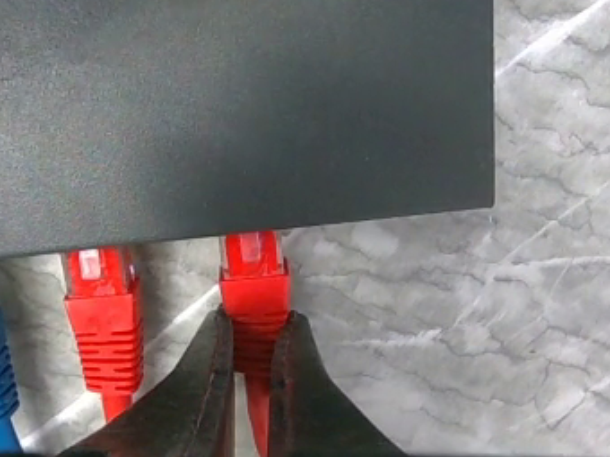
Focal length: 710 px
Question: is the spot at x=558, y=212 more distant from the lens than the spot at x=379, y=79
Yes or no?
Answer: yes

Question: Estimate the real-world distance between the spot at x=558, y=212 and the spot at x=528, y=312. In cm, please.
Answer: around 2.3 cm

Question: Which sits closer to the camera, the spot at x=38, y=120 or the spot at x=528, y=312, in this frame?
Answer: the spot at x=38, y=120

